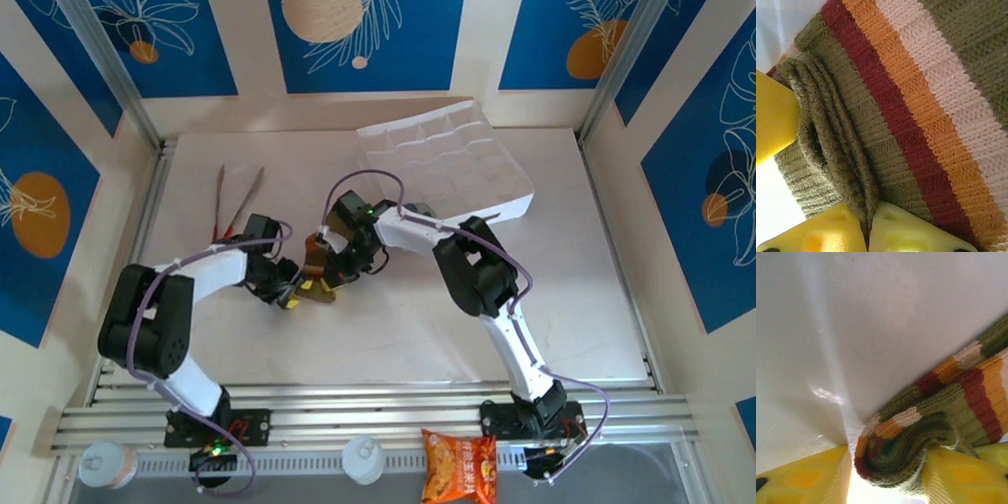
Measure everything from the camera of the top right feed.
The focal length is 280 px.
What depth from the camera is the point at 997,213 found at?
0.239 ft

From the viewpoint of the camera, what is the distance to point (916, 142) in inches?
3.24

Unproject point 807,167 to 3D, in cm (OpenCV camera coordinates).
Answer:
(-2.9, 1.6, 10.8)

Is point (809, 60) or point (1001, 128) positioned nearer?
point (1001, 128)

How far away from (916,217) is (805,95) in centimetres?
5.3

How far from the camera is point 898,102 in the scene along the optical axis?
0.271 feet

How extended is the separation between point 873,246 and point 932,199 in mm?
25

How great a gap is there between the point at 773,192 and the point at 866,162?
82 millimetres

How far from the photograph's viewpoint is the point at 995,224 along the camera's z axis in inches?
2.90

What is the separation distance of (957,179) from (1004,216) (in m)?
0.014

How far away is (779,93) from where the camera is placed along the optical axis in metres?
0.084

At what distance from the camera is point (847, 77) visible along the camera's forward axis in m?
0.092

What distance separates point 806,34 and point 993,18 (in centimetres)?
6.2

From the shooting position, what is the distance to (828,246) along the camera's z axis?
0.073 metres

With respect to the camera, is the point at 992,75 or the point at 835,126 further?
the point at 835,126

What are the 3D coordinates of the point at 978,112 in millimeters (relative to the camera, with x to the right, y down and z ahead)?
(24, -4, 70)

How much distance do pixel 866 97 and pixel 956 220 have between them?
0.147ft

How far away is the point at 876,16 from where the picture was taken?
0.267ft

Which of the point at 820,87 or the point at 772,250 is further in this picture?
the point at 820,87

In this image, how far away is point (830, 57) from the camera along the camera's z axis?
9.4cm

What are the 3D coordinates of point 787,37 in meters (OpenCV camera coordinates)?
(-0.039, -0.036, 0.110)
